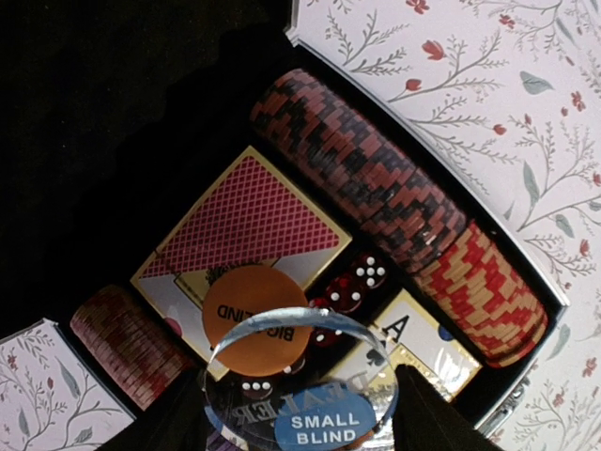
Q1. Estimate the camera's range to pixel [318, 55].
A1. around 14.0 cm

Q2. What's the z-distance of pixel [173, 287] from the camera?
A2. around 14.1 cm

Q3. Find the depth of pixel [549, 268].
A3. around 16.0 cm

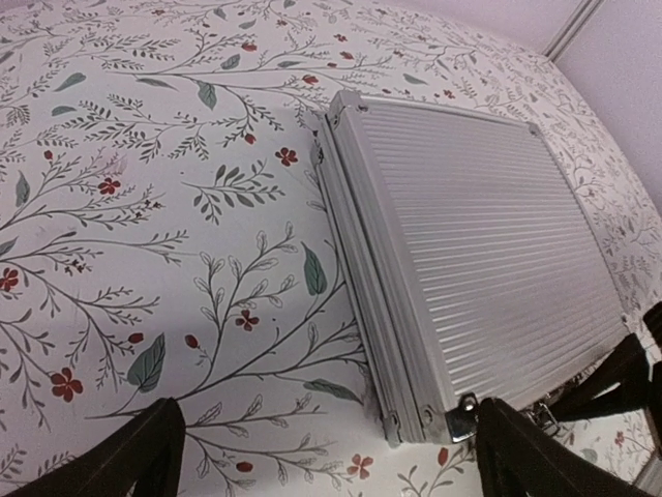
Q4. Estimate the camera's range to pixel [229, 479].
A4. around 14.6 cm

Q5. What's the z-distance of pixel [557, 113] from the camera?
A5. around 47.7 cm

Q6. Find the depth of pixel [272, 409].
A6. around 17.0 cm

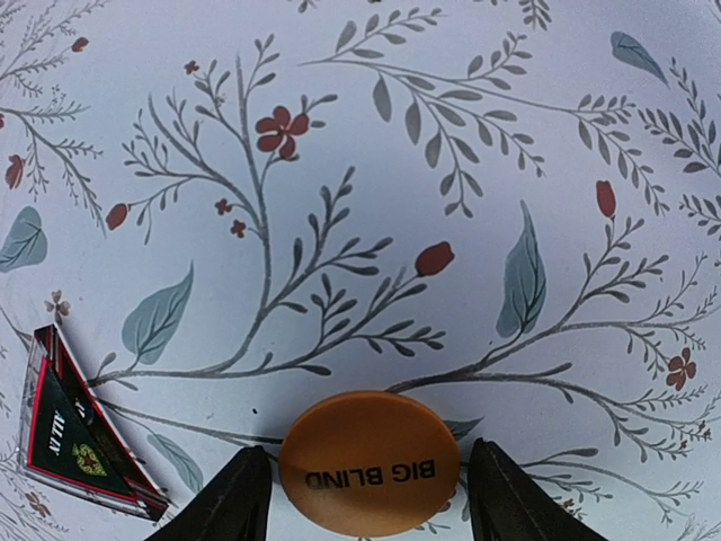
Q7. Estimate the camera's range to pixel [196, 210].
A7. around 8.9 cm

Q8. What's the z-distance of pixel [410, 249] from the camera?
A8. around 8.9 cm

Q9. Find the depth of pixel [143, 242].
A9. around 9.1 cm

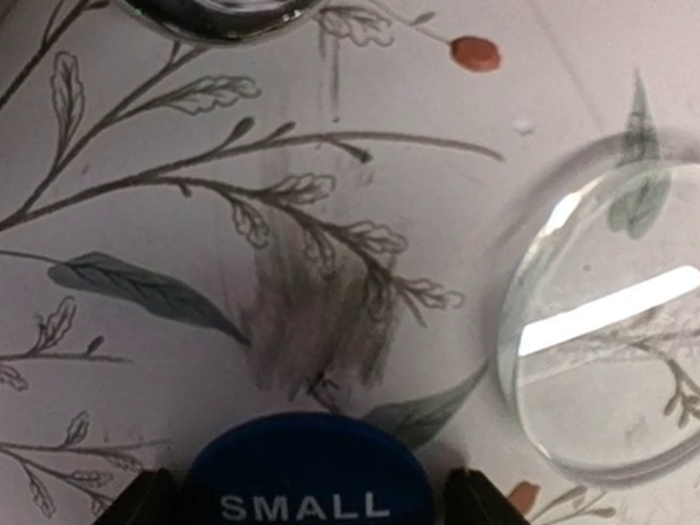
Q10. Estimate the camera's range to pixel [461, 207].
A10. around 8.5 cm

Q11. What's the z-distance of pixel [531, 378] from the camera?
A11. around 8.9 cm

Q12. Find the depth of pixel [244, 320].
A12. around 8.8 cm

